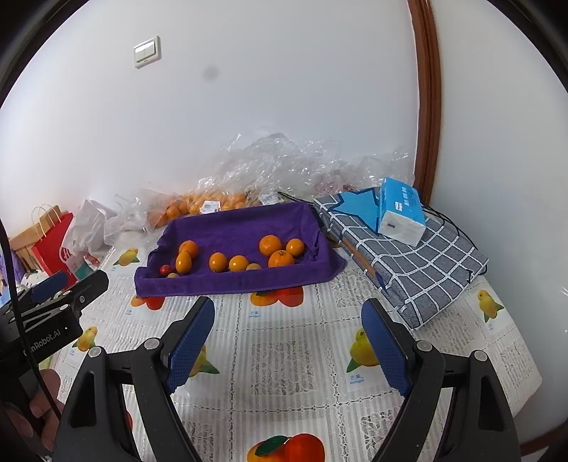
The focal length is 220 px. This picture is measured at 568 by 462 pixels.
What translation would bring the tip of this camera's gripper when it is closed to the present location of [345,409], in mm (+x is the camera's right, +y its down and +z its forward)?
(64, 153, 58)

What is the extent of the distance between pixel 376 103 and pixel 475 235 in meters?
0.467

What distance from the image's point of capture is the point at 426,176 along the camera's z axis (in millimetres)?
581

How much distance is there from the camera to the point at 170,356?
0.217 feet

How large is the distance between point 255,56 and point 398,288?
0.612 meters

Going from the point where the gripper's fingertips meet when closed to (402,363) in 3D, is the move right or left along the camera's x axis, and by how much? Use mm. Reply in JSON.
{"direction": "right", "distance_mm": 43}

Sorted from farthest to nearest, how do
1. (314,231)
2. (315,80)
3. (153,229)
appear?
(153,229), (315,80), (314,231)

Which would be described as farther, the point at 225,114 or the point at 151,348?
the point at 225,114

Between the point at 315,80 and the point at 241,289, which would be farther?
the point at 315,80

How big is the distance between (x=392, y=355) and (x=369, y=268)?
27.4 cm

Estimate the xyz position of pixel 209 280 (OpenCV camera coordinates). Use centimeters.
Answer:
(-12.5, 6.1, 33.0)

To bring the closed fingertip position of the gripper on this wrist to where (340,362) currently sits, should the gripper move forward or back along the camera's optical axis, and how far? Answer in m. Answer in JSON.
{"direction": "forward", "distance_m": 0.109}

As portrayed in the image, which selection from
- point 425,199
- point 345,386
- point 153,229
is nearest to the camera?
point 345,386

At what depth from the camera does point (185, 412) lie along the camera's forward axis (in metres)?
0.185

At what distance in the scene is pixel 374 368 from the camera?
0.729 feet

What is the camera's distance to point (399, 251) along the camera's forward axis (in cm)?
35.9

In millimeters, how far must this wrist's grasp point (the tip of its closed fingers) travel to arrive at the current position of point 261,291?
224

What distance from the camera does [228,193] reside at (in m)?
0.560

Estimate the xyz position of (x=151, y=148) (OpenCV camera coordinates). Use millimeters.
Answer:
(-418, -284, 528)

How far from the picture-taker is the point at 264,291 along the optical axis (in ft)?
1.131

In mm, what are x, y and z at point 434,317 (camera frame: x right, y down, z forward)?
(222, 115, 263)

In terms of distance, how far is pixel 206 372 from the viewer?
234 mm

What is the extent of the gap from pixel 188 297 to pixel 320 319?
0.732 feet

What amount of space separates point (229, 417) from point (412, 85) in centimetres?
85.2

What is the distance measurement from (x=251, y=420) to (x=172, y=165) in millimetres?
659

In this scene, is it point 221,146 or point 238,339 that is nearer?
point 238,339

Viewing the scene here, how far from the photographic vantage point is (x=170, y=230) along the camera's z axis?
45.6 cm
